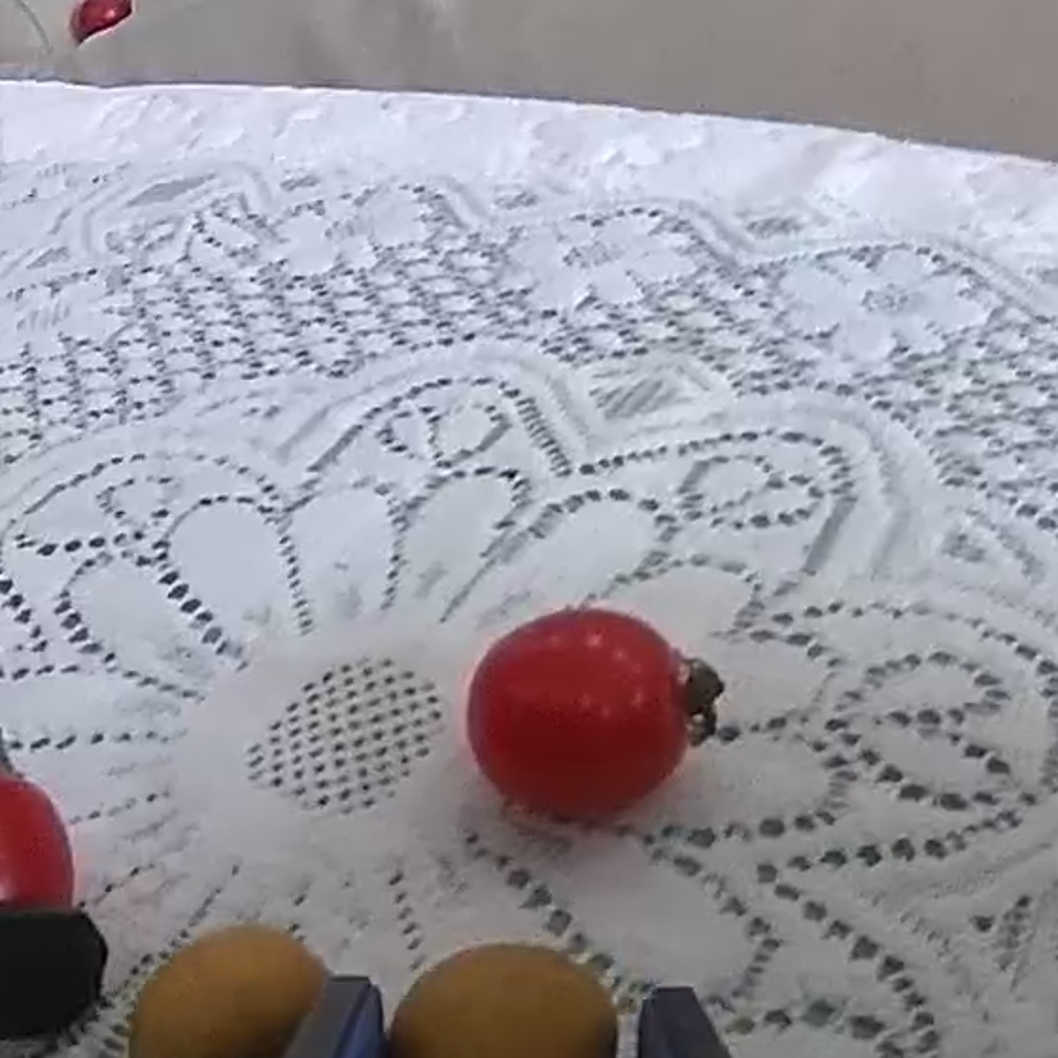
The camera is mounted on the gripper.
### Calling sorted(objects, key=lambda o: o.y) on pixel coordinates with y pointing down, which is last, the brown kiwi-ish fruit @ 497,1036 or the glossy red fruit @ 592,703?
The brown kiwi-ish fruit.

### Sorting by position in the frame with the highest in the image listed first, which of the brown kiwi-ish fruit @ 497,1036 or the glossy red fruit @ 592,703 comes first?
The glossy red fruit.

